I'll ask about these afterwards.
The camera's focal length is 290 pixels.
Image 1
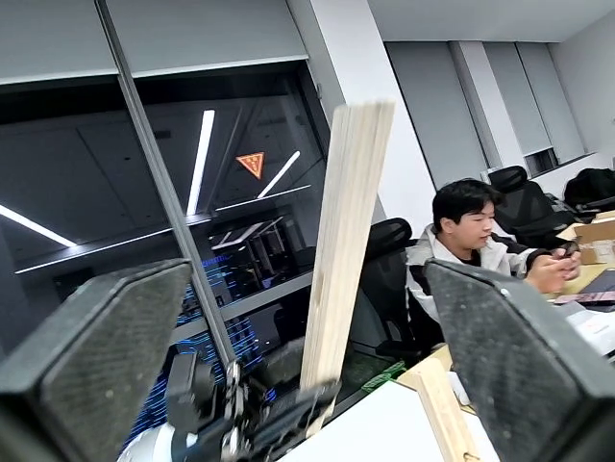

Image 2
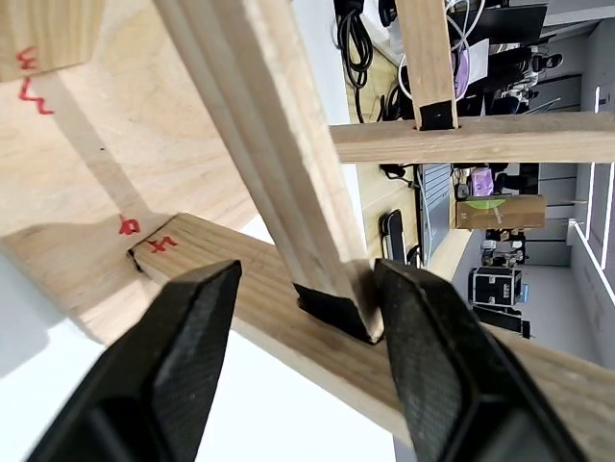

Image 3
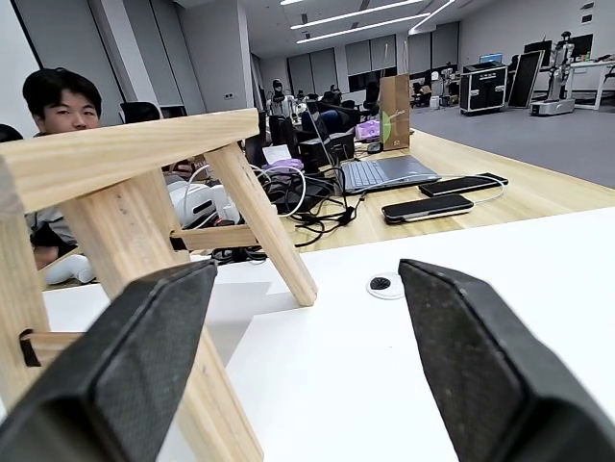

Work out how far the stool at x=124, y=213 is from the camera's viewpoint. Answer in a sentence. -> That's 5.9 inches.
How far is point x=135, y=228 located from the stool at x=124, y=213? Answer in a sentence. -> I get 0.4 inches.
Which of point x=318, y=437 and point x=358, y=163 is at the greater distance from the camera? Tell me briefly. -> Farther: point x=358, y=163
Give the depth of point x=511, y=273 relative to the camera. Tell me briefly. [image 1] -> Approximately 46.8 inches.
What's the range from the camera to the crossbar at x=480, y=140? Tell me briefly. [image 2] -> Looks like 8.3 inches.
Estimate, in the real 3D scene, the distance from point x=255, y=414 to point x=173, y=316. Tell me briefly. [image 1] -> Roughly 6.2 inches.
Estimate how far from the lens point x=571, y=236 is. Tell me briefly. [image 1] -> Approximately 42.9 inches.
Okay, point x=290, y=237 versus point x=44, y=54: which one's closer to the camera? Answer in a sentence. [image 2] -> Point x=290, y=237 is nearer the lens.
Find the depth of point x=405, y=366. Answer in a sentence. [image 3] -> It's 10.2 inches away.
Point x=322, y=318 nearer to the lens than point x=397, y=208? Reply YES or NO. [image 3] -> YES.
